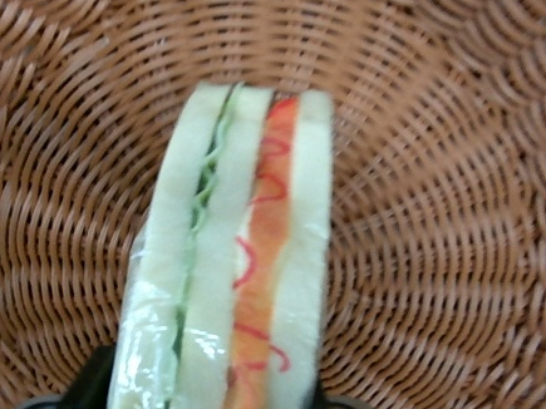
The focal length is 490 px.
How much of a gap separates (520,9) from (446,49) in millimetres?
29

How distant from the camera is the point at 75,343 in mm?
201

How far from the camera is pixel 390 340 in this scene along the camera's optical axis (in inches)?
7.98

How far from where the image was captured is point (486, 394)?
204mm

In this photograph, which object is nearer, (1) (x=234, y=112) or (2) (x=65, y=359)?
(1) (x=234, y=112)

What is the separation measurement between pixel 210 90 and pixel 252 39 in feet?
0.098

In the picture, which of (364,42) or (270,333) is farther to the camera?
(364,42)

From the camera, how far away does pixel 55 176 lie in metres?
0.186

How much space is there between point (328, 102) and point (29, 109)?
0.113 m

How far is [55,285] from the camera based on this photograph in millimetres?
194

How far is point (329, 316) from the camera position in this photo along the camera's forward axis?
198 millimetres

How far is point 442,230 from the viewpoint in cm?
19.1

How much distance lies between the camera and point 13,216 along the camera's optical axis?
0.188 m

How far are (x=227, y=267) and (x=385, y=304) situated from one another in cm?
9.8

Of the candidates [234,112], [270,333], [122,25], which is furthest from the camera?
[122,25]

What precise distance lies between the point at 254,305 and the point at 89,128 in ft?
0.336

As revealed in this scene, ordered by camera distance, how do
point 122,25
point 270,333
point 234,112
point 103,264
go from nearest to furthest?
point 270,333
point 234,112
point 122,25
point 103,264

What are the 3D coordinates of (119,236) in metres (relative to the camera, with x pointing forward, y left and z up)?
(0.191, 0.061, -0.013)

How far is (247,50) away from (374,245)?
0.088 metres

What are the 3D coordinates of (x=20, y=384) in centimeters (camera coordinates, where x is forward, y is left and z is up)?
(20.1, 10.9, -7.8)

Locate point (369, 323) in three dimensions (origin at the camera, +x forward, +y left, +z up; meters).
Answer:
(0.200, -0.039, -0.048)

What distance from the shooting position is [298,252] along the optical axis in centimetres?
13.0

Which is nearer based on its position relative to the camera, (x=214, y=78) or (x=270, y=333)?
(x=270, y=333)
